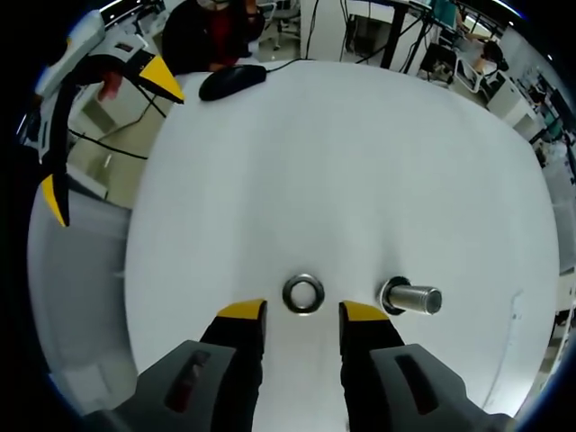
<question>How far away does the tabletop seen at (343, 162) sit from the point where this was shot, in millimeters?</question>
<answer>190</answer>
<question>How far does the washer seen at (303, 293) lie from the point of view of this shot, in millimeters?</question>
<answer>154</answer>
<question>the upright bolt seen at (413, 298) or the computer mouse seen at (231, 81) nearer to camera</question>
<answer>upright bolt</answer>
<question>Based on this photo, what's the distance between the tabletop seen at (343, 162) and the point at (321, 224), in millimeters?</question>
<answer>72</answer>
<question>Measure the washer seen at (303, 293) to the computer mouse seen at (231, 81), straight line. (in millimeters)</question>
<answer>288</answer>
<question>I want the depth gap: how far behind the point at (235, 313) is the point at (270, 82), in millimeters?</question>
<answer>151</answer>
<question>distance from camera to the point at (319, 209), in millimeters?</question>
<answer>176</answer>
